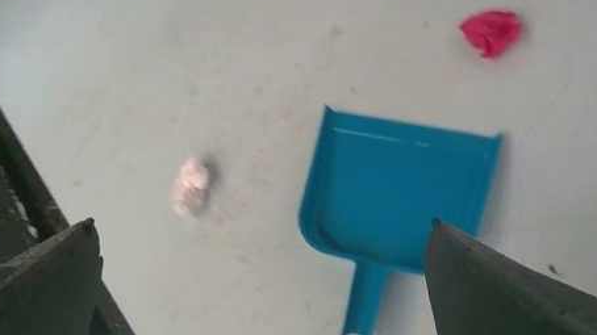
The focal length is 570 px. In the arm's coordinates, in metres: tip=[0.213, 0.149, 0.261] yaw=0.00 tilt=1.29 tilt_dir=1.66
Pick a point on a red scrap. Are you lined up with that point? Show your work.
Red scrap: at (493, 29)
Spot straight below the gripper: (366, 327)
Offset right in the picture ≈ 0.105 m
Offset up in the picture ≈ 0.204 m
Picture right, in the arm's axes = (cos(yaw), sin(yaw)) = (cos(0.00), sin(0.00)) = (1.000, 0.000)
Picture up, in the arm's axes = (-sin(yaw), cos(yaw)) = (0.000, 1.000)
Move = offset right × picture right + offset up × picture up = 0.105 × (1.000, 0.000) + 0.204 × (0.000, 1.000) = (0.105, 0.204) m
Target = tip + move = (0.213, 0.149) + (0.105, 0.204) = (0.318, 0.353) m
Length of the move = √(0.105² + 0.204²) = 0.229 m
Lined up (within 0.02 m)? 0.229 ≥ 0.02, so no
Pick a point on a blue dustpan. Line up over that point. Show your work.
Blue dustpan: at (400, 175)
Spot straight below the gripper: (366, 327)
Offset right in the picture ≈ 0.029 m
Offset up in the picture ≈ 0.105 m
Picture right, in the arm's axes = (cos(yaw), sin(yaw)) = (cos(0.00), sin(0.00)) = (1.000, 0.000)
Picture up, in the arm's axes = (-sin(yaw), cos(yaw)) = (0.000, 1.000)
Move = offset right × picture right + offset up × picture up = 0.029 × (1.000, 0.000) + 0.105 × (0.000, 1.000) = (0.029, 0.105) m
Target = tip + move = (0.213, 0.149) + (0.029, 0.105) = (0.242, 0.254) m
Length of the move = √(0.029² + 0.105²) = 0.109 m
Lined up already (within 0.02 m)? 0.109 ≥ 0.02, so no
